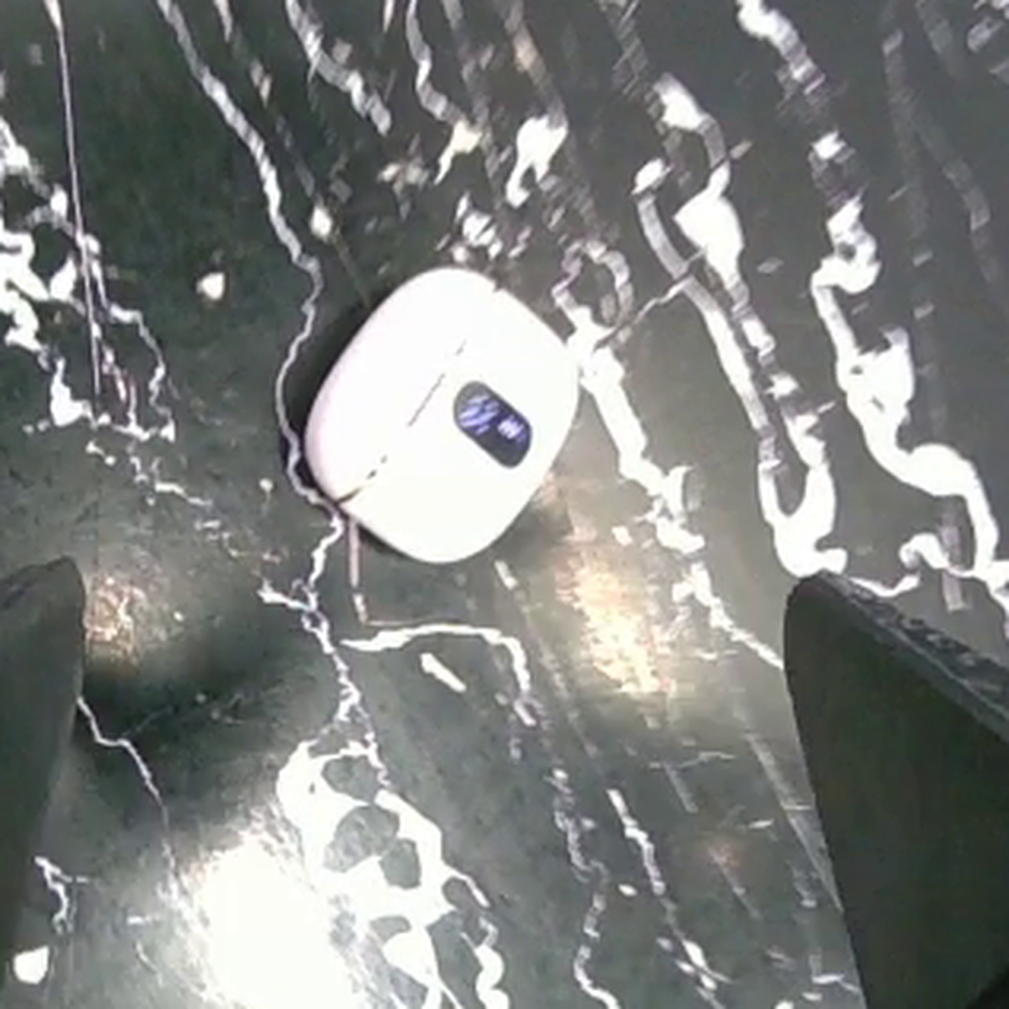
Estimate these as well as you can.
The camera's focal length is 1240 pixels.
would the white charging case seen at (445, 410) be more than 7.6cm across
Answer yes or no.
no

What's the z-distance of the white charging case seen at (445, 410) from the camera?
around 233mm

